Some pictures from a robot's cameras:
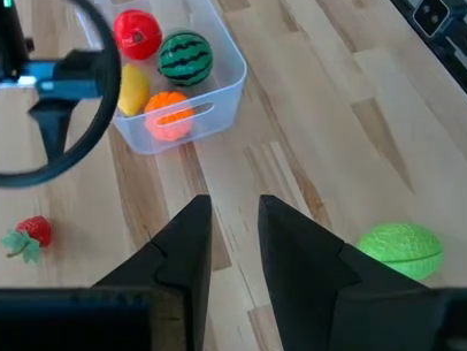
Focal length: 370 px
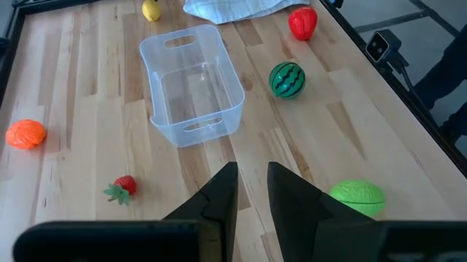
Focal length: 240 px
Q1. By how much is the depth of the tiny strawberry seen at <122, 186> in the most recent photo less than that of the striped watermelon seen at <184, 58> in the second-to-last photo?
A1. 65 mm

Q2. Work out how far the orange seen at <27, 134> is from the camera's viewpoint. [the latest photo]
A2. about 386 mm

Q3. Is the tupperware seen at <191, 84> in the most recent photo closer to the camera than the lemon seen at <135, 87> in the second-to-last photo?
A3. no

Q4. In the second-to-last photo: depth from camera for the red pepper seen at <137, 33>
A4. about 440 mm

